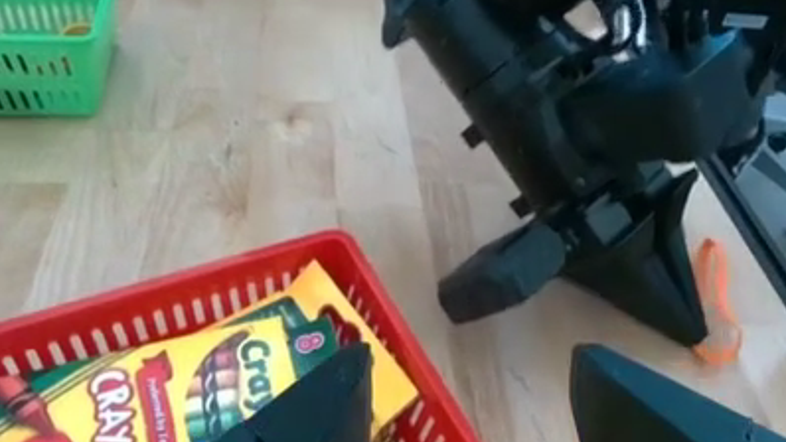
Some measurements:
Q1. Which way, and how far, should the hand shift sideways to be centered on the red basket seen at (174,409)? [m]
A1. Approximately 0.09m to the left.

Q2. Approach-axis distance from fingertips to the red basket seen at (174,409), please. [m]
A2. It's 0.08m.

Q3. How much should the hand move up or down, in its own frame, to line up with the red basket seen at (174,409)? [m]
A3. Should be 0.06m down.

